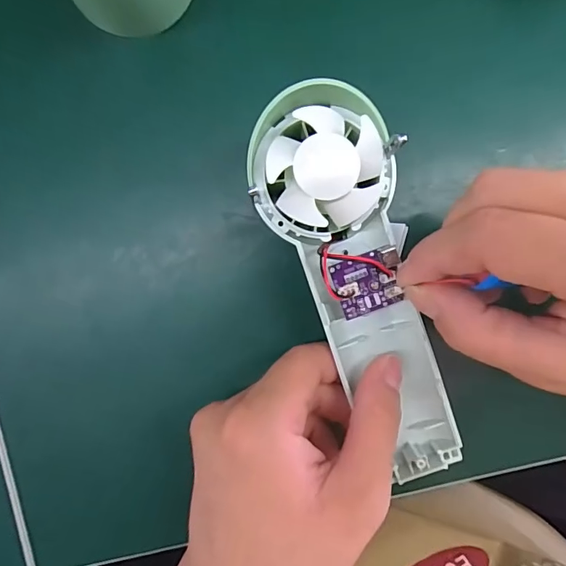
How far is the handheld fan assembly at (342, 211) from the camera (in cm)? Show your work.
Endpoints: (322, 77), (396, 484)
Actual span ≈ 18.1 cm
Apparent span = √((396 − 322)² + (484 − 77)²) = 414 px
Focal length ≈ 440 px
Distance from the camera = focal length × actual span / apparent span = 440 × 18.1 / 414 = 19.2 cm
